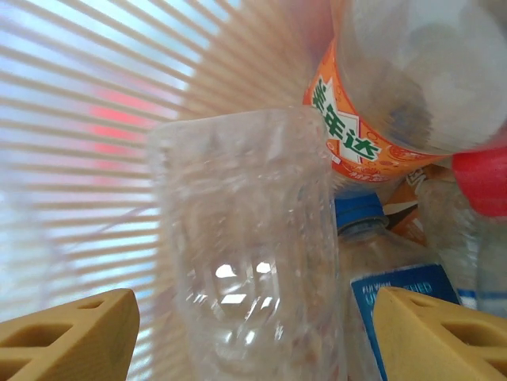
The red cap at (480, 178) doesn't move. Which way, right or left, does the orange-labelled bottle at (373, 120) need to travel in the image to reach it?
right
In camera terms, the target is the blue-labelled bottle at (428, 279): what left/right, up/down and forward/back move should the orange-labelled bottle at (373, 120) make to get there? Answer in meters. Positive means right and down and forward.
(0.036, 0.056, 0.036)
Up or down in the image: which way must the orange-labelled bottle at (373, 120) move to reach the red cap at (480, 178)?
down
